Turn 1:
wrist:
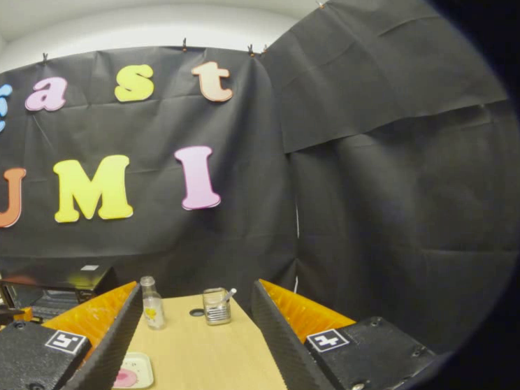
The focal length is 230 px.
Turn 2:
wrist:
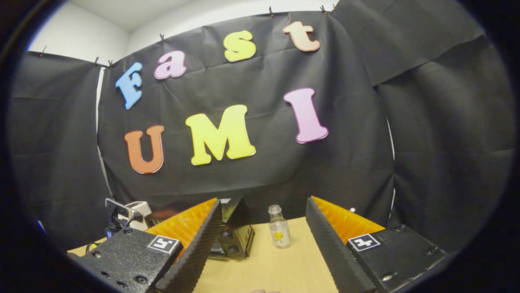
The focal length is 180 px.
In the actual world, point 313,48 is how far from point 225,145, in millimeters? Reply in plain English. The distance separating point 313,48 and point 225,145 is roughly 808mm.
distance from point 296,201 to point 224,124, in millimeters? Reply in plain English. The Euclidean distance from point 296,201 to point 224,124 measures 582mm.
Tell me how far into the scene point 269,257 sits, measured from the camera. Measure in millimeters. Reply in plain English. The distance from the camera to point 269,257 is 457mm.
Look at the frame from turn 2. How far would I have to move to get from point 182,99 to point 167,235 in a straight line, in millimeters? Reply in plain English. distance from point 182,99 to point 167,235 is roughly 961mm
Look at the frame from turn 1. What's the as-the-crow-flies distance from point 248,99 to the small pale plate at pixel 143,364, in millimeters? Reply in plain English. Straight-line distance, point 248,99 to the small pale plate at pixel 143,364: 1256mm.
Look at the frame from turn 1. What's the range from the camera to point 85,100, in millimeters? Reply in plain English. The depth of point 85,100 is 723mm.
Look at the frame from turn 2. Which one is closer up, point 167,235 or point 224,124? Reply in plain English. Comparing point 167,235 and point 224,124, the smaller distance from the camera belongs to point 167,235.
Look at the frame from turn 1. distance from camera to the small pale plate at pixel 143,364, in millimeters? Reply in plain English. Relative to the camera, the small pale plate at pixel 143,364 sits at a depth of 322mm.
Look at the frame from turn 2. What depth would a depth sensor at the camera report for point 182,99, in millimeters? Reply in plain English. The distance between the lens and point 182,99 is 883mm.
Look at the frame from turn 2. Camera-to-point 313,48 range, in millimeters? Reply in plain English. Point 313,48 appears at a camera distance of 822mm.
